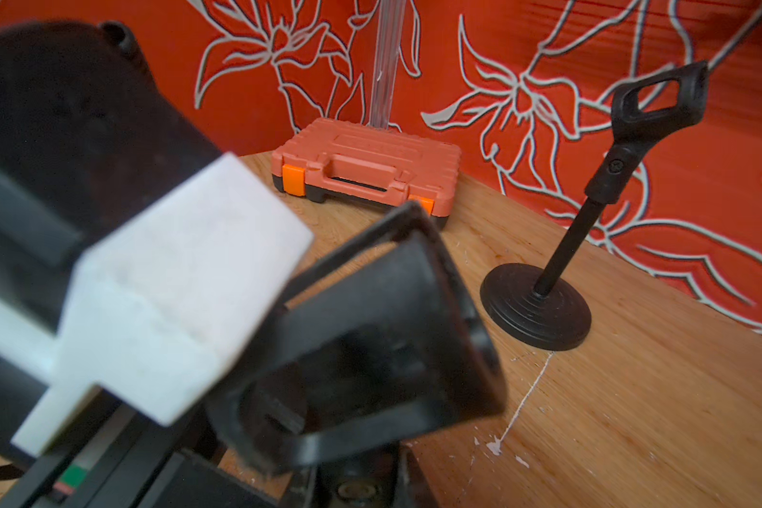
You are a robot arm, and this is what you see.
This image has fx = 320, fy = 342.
Operator: Do we move right or left to line up with the orange tool case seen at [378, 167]?
Robot: right
Operator: Forward gap along the tool axis between gripper tips and the orange tool case in centimetres?
Robot: about 42.4 cm
Operator: In the gripper frame, what's the up/down move from the current aim to the orange tool case in centimetres?
Robot: 1.7 cm up
